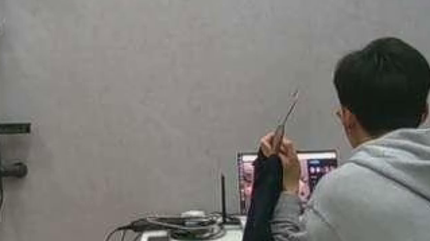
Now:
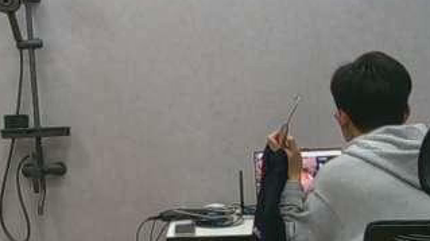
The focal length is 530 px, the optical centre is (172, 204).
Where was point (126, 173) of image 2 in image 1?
[93, 175]
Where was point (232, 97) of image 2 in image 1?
[213, 91]
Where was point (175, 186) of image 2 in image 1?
[149, 190]
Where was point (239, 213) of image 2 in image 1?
[220, 223]
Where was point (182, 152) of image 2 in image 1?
[157, 153]
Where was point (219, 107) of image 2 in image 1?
[198, 102]
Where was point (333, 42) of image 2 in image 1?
[326, 31]
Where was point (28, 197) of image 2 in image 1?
out of view
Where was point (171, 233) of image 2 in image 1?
out of view
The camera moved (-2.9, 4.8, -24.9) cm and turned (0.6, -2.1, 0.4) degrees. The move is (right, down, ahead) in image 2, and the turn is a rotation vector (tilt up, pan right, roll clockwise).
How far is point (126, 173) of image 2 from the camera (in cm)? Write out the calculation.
In image 1: (93, 175)
Lens distortion: small
Corrected for the turn = (93, 175) rotated by (-0.6, 2.1, -0.4) degrees = (113, 181)
Disparity in x = 113 - 126 = -13 px
Pixels from centre = 113 - 172 = -59 px
Depth = (focal length · move right - pixels from centre · move ahead) / disparity = (530 · (-2.9) - (-59) · (-24.9)) / (-13) = (-1537 - 1469.1) / (-13) = -3006.1 / (-13) = 231.2 cm
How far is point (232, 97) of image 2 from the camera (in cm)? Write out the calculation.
In image 1: (213, 91)
Lens distortion: small
Corrected for the turn = (213, 91) rotated by (-0.6, 2.1, -0.4) degrees = (232, 96)
Disparity in y = 96 - 97 = -1 px, too small to triangulate
Depth ≈ 226.0 cm
